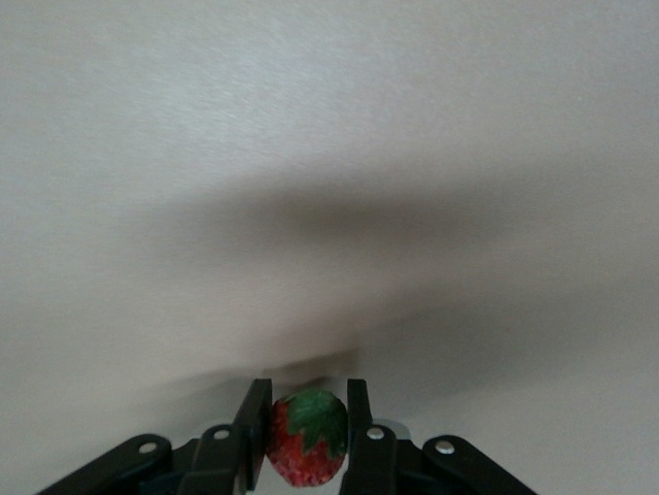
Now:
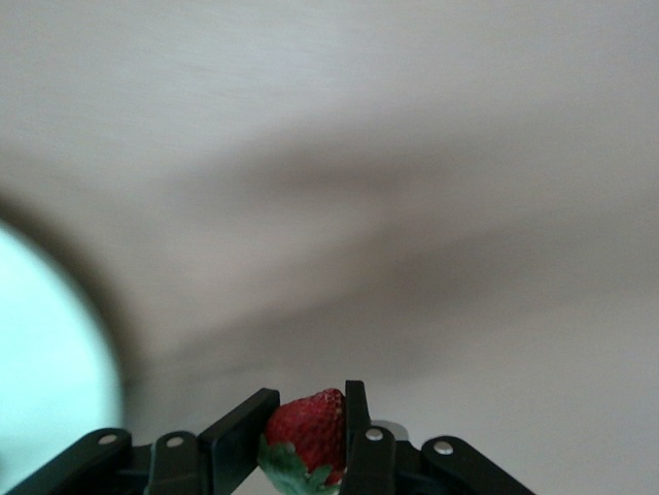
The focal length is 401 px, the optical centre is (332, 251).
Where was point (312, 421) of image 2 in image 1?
moved
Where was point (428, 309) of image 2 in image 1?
[270, 344]
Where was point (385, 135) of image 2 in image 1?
[198, 113]
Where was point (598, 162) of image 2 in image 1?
[480, 161]
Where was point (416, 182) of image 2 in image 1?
[242, 175]
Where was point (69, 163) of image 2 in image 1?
out of view
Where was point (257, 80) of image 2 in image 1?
[26, 33]
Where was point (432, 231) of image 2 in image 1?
[268, 241]
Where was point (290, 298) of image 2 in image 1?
[89, 319]
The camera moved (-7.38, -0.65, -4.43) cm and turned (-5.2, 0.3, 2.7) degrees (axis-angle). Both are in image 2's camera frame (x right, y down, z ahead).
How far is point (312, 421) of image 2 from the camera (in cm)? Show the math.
Same point in image 1: it moved, so can't triangulate
Depth by eye: about 12.6 cm
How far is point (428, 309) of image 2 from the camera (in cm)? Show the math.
Same point in image 1: (270, 344)
Lens distortion: small
With the camera's turn undone = (270, 344) rotated by (5.2, -0.3, -2.7) degrees = (272, 309)
Parallax in x = 272 - 428 = -156 px
Pixels from centre = 272 - 332 = -60 px
Depth = (focal length * move right - pixels from centre * move ahead) / parallax = (401 * (-7.38) - (-60) * (-4.43)) / (-156) = (-2959.38 - 265.8) / (-156) = -3225.18 / (-156) = 20.7 cm
